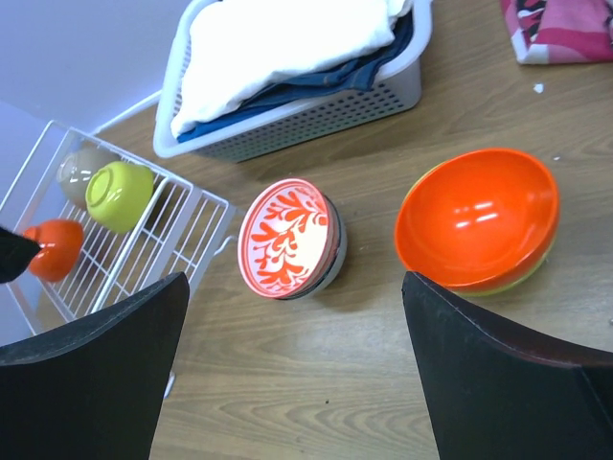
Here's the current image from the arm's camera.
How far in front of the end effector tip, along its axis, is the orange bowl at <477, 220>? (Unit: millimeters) 114 mm
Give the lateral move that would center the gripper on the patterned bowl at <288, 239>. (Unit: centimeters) Left by 1.4 cm
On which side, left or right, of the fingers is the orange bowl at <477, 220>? Right
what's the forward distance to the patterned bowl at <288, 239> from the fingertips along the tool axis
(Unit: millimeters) 171 mm
